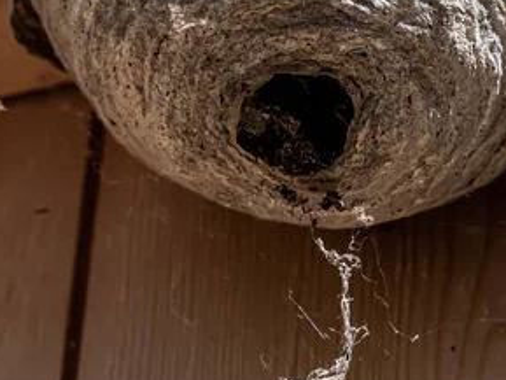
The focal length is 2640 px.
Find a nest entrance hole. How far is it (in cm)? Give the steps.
Location: (296, 123)
Edge pixels: (237, 137), (352, 109)
Size in the image = sqrt((352 - 237)^2 + (137 - 109)^2) = 118 px
Physical size ≈ 2.3 cm
Depth = focal length * physical size / size in the image = 2640 * 2.3 / 118 = 51.5 cm
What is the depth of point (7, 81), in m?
0.646
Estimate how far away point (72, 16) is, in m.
0.536
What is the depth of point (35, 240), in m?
0.616
